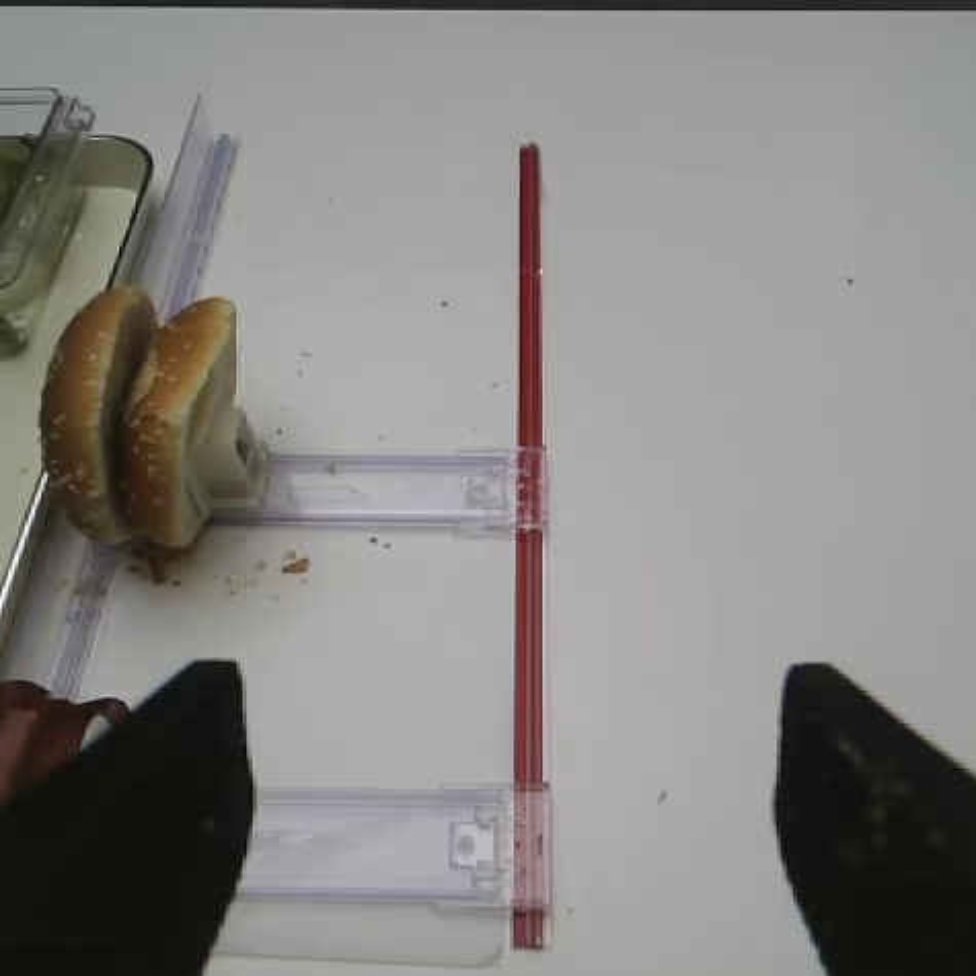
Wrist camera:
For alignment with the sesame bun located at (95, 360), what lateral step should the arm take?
Left 0.133 metres.

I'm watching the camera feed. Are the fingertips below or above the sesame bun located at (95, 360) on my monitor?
Below.

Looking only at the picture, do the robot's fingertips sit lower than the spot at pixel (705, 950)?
No.

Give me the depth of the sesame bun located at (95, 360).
Roughly 0.324 metres.

